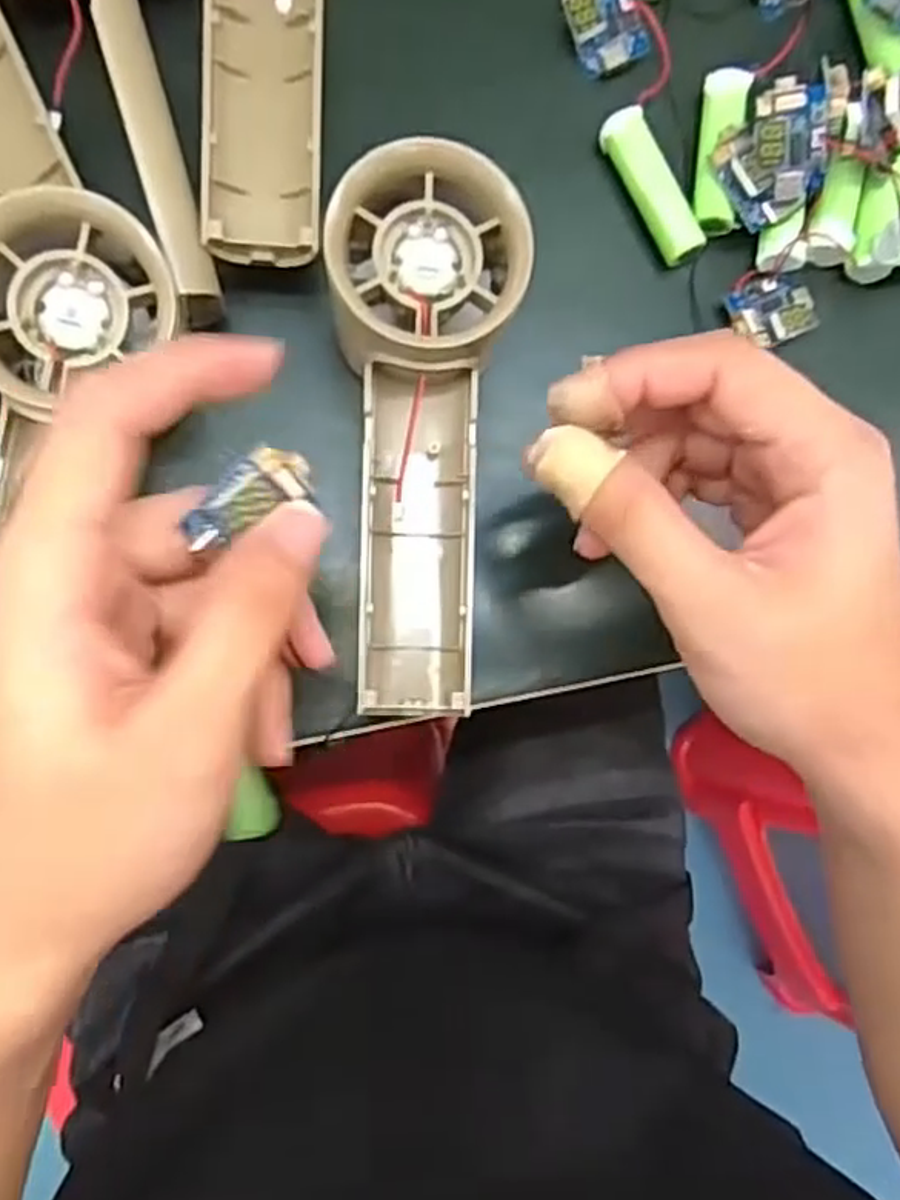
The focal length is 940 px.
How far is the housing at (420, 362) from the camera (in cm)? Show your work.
Edge pixels: (427, 136), (427, 718)
Physical size ≈ 17.2 cm
Size in pixels = 718 − 136 = 582 px
Depth = focal length × physical size / size in pixels = 940 × 17.2 / 582 = 27.8 cm
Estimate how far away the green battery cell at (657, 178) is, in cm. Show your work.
Edge pixels: (613, 112), (687, 261)
Physical size ≈ 5.5 cm
Size in pixels = √((687 − 613)² + (261 − 112)²) = 166 px
Depth = focal length × physical size / size in pixels = 940 × 5.5 / 166 = 31.1 cm
